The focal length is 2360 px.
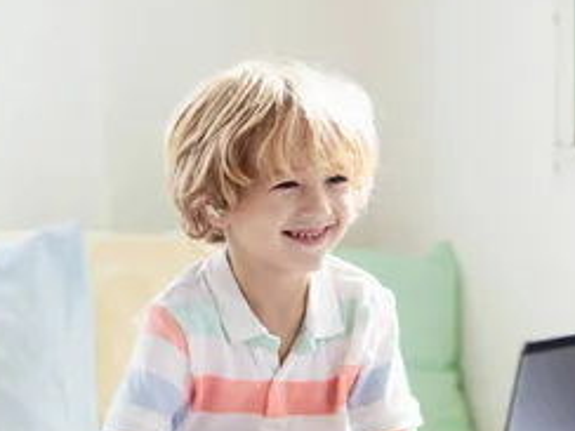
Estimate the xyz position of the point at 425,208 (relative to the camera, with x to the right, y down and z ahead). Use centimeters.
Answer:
(22, -1, 383)

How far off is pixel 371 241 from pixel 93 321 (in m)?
0.75

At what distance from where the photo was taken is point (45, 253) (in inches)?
129

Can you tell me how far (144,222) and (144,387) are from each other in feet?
3.96

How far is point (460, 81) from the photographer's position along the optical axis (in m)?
3.74

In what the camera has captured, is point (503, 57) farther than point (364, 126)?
Yes

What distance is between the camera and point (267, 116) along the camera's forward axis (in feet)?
8.30

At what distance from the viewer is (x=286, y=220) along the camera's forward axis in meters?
2.52

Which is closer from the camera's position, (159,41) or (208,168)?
(208,168)

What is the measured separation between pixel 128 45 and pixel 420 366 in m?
0.67

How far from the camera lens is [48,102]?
11.9 ft

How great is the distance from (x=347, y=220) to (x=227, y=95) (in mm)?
189

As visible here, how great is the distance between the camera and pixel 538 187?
3.57m

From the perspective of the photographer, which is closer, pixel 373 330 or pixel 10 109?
pixel 373 330

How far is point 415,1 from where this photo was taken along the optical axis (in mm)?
3840

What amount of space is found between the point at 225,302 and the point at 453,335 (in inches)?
46.4

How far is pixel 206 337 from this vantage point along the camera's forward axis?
2.54 metres

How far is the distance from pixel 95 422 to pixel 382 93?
3.02ft

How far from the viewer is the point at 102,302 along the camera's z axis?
3.36 m

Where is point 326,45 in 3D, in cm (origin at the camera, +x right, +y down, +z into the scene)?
(6, -28, 389)

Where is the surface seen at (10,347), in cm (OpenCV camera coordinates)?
(-37, 18, 320)
